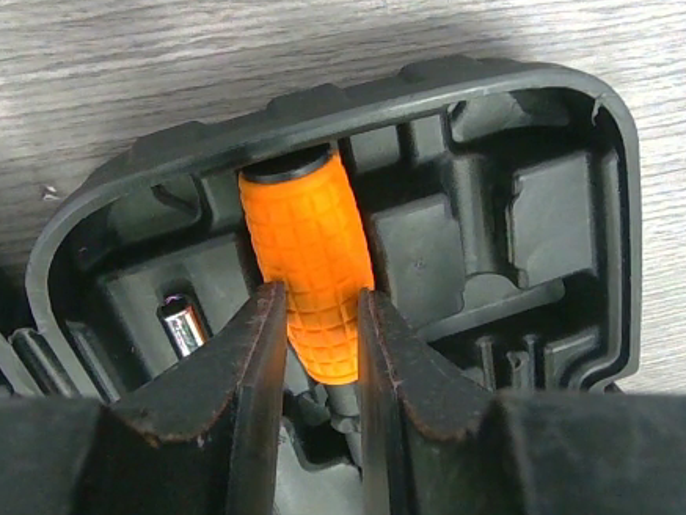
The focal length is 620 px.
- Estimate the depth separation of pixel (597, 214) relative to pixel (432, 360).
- 0.065m.
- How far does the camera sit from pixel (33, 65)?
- 0.134m.
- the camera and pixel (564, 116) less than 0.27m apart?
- Yes.
